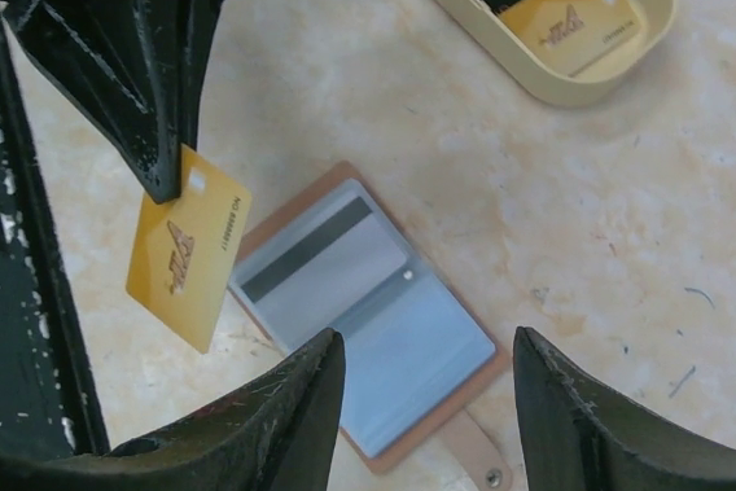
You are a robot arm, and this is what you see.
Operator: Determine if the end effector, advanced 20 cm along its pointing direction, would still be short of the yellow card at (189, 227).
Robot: No.
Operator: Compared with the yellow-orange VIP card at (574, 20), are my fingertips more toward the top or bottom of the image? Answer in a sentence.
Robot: The fingertips are nearer the bottom of the image than the yellow-orange VIP card at (574, 20).
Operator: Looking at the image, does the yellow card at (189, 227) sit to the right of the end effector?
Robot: No.
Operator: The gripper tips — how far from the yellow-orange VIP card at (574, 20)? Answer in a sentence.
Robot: The gap is 28.9 cm.
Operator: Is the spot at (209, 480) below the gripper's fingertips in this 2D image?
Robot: Yes.
